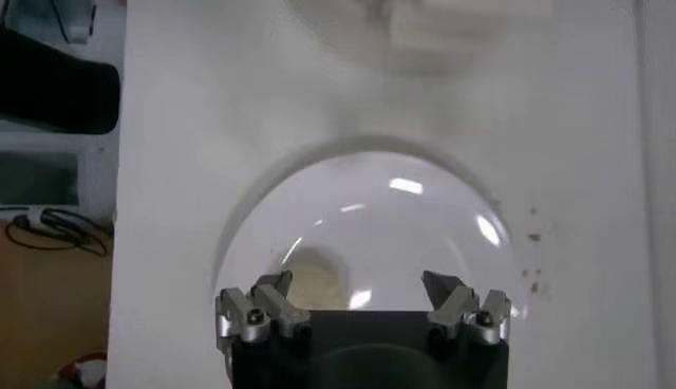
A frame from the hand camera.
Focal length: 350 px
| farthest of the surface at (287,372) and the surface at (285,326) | The surface at (285,326). |
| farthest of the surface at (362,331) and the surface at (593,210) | The surface at (593,210). |
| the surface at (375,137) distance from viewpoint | 361 millimetres. |
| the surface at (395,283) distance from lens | 350 millimetres. |
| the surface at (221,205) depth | 339 millimetres. |
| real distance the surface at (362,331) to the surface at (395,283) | 208 millimetres. |
